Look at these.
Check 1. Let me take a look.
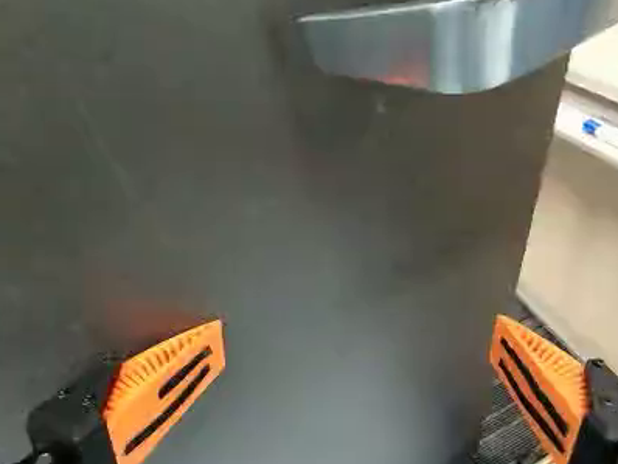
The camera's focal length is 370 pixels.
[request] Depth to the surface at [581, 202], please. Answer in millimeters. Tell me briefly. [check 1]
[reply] 800 millimeters, roughly.
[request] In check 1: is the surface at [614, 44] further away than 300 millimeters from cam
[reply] Yes
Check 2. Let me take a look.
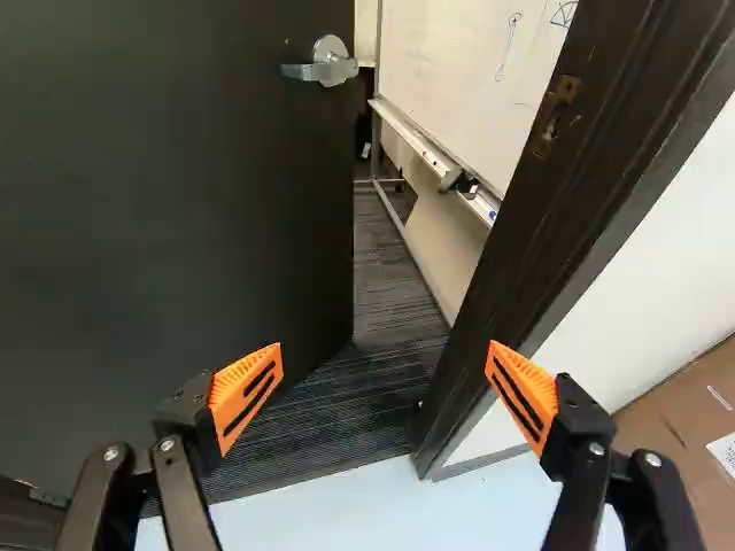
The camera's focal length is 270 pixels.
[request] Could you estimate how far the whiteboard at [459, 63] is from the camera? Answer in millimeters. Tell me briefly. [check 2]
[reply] Depth: 936 millimeters.
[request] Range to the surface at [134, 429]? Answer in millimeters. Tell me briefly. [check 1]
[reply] I'd estimate 128 millimeters.
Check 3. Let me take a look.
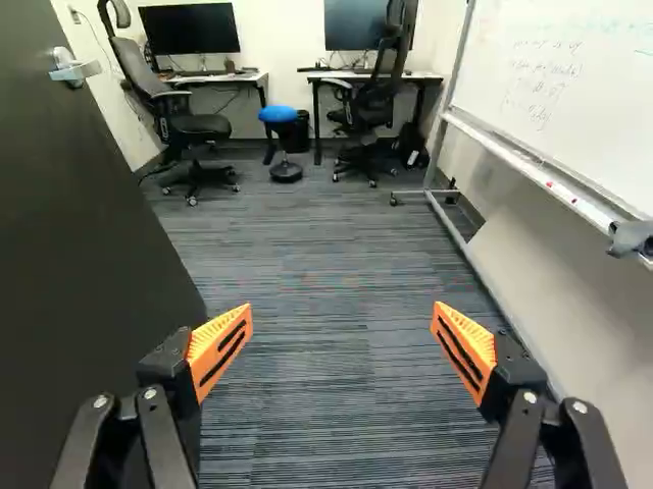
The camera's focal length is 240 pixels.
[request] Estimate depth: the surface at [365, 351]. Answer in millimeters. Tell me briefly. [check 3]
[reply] Close to 1079 millimeters.
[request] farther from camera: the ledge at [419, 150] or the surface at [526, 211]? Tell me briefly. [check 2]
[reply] It's the ledge at [419, 150].
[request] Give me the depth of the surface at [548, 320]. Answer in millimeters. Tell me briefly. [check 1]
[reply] 1000 millimeters.
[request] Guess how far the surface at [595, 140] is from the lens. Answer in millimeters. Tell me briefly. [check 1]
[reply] Looks like 532 millimeters.
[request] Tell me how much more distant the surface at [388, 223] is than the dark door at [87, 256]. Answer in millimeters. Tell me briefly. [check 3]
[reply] The surface at [388, 223] is farther by 1292 millimeters.
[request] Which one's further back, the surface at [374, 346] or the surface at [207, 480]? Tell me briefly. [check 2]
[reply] The surface at [374, 346] is more distant.
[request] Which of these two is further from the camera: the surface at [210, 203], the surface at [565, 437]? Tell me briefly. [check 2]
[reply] The surface at [210, 203] is farther.
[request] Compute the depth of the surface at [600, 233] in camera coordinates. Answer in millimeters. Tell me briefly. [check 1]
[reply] The depth is 778 millimeters.
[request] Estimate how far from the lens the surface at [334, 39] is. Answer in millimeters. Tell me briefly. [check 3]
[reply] Maybe 2254 millimeters.
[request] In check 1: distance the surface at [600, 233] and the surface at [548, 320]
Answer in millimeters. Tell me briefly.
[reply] Straight line: 338 millimeters.
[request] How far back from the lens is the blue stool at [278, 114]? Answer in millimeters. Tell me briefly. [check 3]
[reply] Looks like 1918 millimeters.
